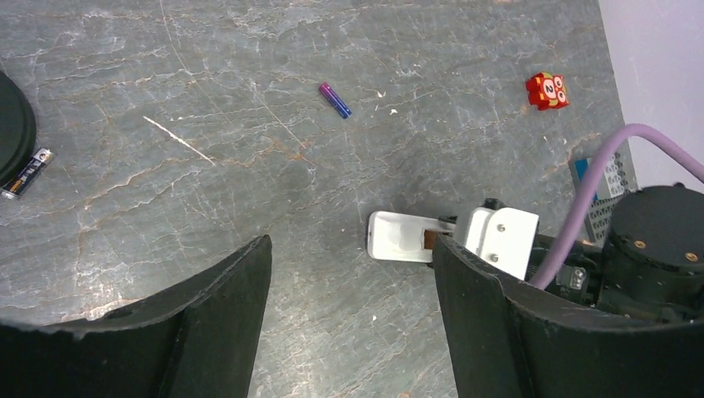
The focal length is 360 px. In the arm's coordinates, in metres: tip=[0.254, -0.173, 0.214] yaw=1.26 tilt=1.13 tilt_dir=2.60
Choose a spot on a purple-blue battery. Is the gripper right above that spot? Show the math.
Purple-blue battery: pixel (334, 99)
Going straight down, the gripper lands at: (258, 261)
Error right in the image ≈ 0.069 m
Error up in the image ≈ 0.170 m
Image right, in the arm's axes = (cos(yaw), sin(yaw)) = (cos(1.26), sin(1.26)) = (0.306, 0.952)
Image up, in the arm's axes = (-sin(yaw), cos(yaw)) = (-0.952, 0.306)
Move = error right × image right + error up × image up = 0.069 × (0.306, 0.952) + 0.170 × (-0.952, 0.306) = (-0.141, 0.118) m
Goal = tip + move = (0.254, -0.173) + (-0.141, 0.118) = (0.113, -0.055) m
Length of the move = √((-0.141)² + 0.118²) = 0.184 m
Lined up (within 0.02 m)? 0.184 ≥ 0.02, so no
